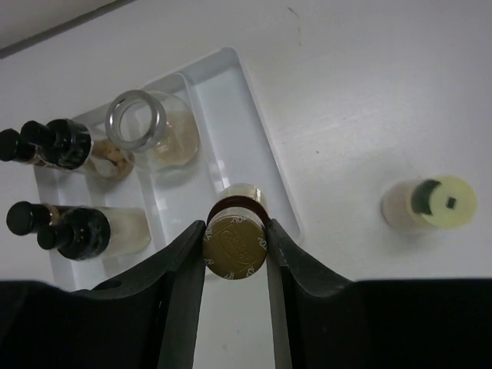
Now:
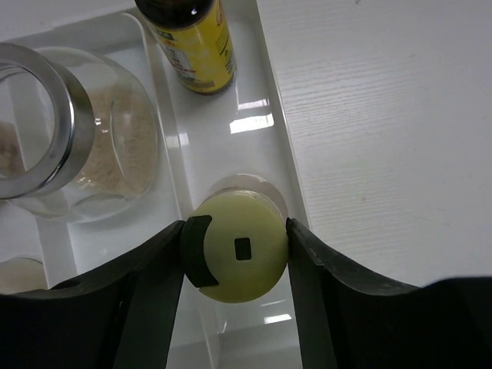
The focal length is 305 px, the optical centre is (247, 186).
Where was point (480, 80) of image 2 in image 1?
[379, 72]
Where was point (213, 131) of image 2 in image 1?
[226, 126]
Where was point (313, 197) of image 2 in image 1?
[286, 154]
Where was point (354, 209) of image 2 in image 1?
[312, 158]
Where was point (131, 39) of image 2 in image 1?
[180, 86]
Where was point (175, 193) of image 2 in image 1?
[208, 160]
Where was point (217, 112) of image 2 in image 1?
[227, 116]
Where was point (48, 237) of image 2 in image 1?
[143, 195]
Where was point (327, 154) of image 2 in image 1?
[292, 129]
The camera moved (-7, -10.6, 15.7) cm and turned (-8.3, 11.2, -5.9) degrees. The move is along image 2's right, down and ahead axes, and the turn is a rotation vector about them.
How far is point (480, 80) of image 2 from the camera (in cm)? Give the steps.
Same point in image 1: (379, 72)
Lens distortion: small
With the camera's turn undone = (379, 72) rotated by (8.3, -11.2, 5.9) degrees = (332, 40)
Parallax in x = 332 - 480 = -148 px
Pixels from centre = 332 - 247 = 85 px
Depth = (focal length × move right - pixels from centre × move ahead) / parallax = (305 × (-7) - 85 × 15.7) / (-148) = (-2135 - 1334.5) / (-148) = -3469.5 / (-148) = 23.4 cm
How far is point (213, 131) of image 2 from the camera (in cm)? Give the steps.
Same point in image 1: (226, 126)
Lens distortion: small
With the camera's turn undone = (226, 126) rotated by (8.3, -11.2, 5.9) degrees = (172, 70)
Parallax in y = 70 - 131 = -61 px
Pixels from centre = 70 - 186 = -116 px
Depth = (focal length × move down - pixels from centre × move ahead) / parallax = (305 × (-10.6) - (-116) × 15.7) / (-61) = (-3233 - (-1821.2)) / (-61) = -1411.8 / (-61) = 23.1 cm
